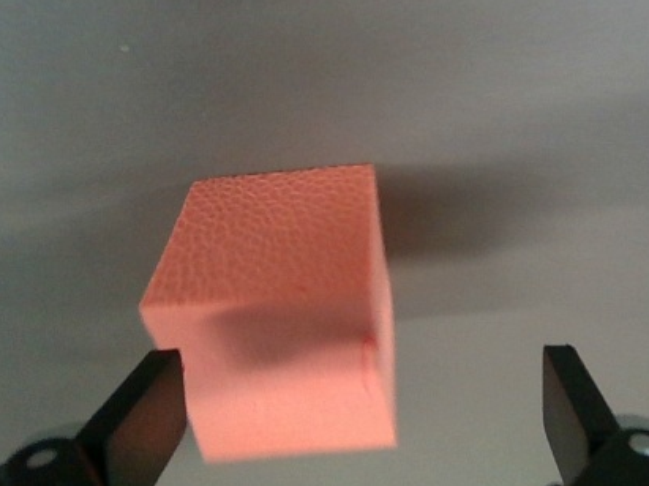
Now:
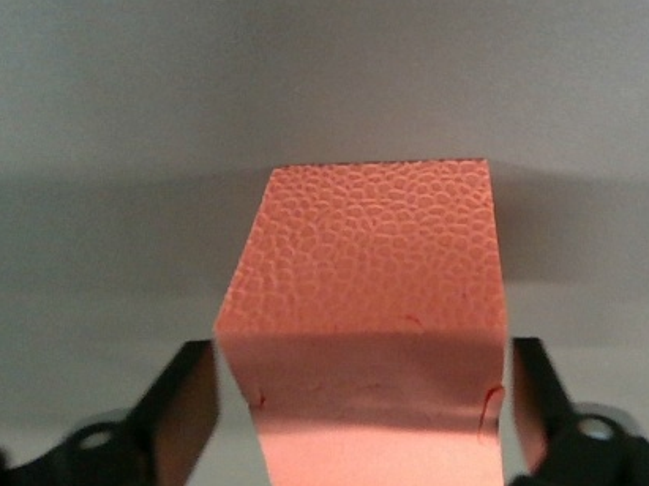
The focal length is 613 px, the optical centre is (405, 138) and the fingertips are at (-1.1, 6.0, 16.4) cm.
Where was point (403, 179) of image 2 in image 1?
[301, 183]
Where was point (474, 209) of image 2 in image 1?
[357, 202]
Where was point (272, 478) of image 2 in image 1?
[200, 440]
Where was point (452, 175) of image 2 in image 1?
[342, 178]
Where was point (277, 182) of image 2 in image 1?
[196, 192]
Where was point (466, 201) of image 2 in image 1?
[352, 197]
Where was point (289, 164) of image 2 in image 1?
[207, 177]
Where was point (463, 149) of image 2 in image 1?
[356, 155]
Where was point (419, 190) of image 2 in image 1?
[314, 190]
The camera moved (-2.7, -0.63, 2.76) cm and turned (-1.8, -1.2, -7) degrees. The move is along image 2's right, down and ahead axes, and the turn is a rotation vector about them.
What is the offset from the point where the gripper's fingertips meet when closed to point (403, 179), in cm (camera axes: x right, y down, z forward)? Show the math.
In image 1: (301, 183)
Lens distortion: small
Without the rotation = (301, 183) rotated by (1.8, 1.2, 7) degrees = (311, 151)
Shift in x = 311 − 403 = -92 px
Pixels from centre = 311 − 405 = -94 px
Depth = (focal length × move right − pixels from centre × move ahead) / shift = (613 × (-2.7) − (-94) × 2.76) / (-92) = (-1655.1 − (-259.44)) / (-92) = -1395.66 / (-92) = 15.2 cm
Right of the camera = (x − centre x) × depth / focal length = (403 − 405) × 15.2 / 613 = 0.0 cm
Down from the camera = (y − centre y) × depth / focal length = (179 − 138) × 15.2 / 613 = 1.0 cm
From the fingertips = (right, down, depth) − fingertips = (0.0, 1.0, 15.2) − (-1.1, 6.0, 16.4) = (1.1, -5.0, -1.2) cm
Between the fingers? no
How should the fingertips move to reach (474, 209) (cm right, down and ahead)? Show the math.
In image 1: (357, 202)
Lens distortion: small
Without the rotation = (357, 202) rotated by (1.8, 1.2, 7) degrees = (364, 177)
Shift in x = 364 − 474 = -110 px
Pixels from centre = 364 − 405 = -41 px
Depth = (focal length × move right − pixels from centre × move ahead) / shift = (613 × (-2.7) − (-41) × 2.76) / (-110) = (-1655.1 − (-113.16)) / (-110) = -1541.94 / (-110) = 14.0 cm
Right of the camera = (x − centre x) × depth / focal length = (474 − 405) × 14.0 / 613 = 1.6 cm
Down from the camera = (y − centre y) × depth / focal length = (209 − 138) × 14.0 / 613 = 1.6 cm
From the fingertips = (right, down, depth) − fingertips = (1.6, 1.6, 14.0) − (-1.1, 6.0, 16.4) = (2.7, -4.4, -2.4) cm
Between the fingers? no
